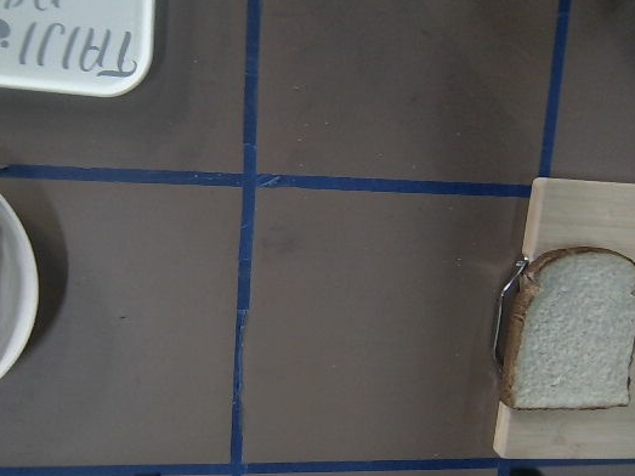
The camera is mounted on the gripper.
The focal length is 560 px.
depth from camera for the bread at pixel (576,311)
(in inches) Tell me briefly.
The range from the camera to the bread at pixel (576,311) is 17.7 in.
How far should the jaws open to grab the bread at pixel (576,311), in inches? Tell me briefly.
The bread at pixel (576,311) is roughly 4.2 in across.
